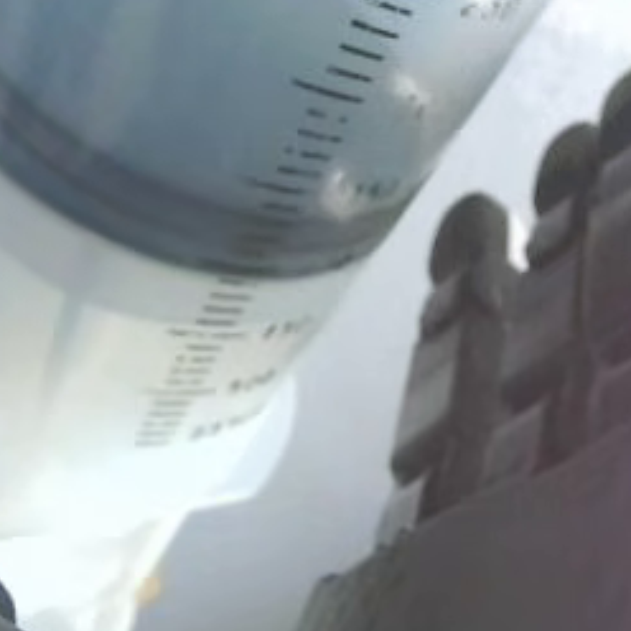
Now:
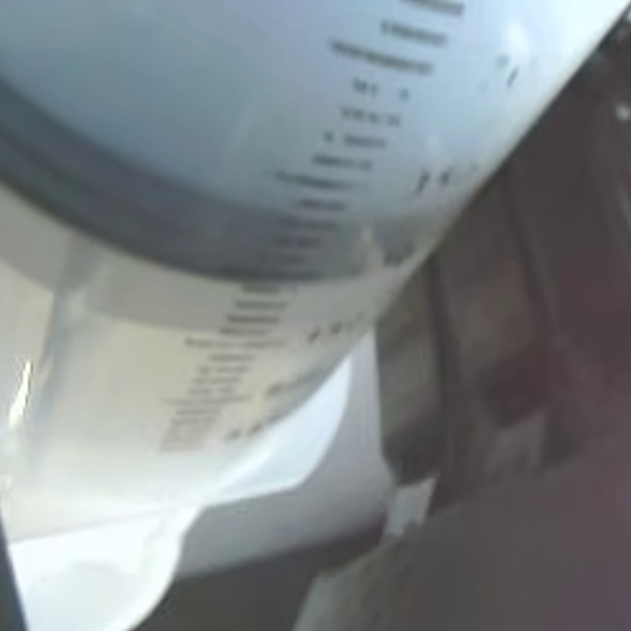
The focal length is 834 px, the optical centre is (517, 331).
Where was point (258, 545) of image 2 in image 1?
out of view
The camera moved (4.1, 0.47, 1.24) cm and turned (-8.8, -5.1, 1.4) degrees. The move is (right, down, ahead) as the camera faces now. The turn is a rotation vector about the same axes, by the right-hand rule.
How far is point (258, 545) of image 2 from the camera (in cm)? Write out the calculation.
Match in image 1: out of view, so can't triangulate
Depth ≈ 65.2 cm
